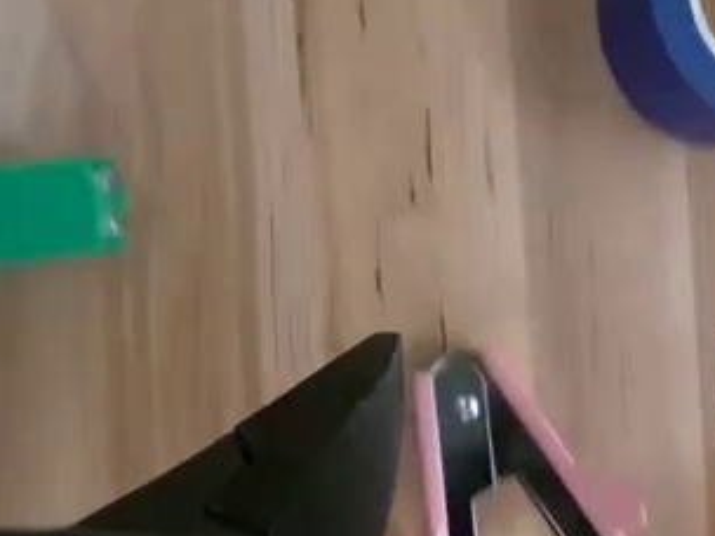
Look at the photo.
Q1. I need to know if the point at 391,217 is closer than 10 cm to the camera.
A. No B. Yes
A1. A

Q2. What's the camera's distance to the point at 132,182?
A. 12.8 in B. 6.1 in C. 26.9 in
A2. B

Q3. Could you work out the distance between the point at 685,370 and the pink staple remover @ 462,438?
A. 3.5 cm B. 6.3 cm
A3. B

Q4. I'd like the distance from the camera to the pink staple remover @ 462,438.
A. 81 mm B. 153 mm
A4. B

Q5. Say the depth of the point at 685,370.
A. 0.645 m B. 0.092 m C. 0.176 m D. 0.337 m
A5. C

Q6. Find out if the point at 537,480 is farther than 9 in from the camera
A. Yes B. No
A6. B

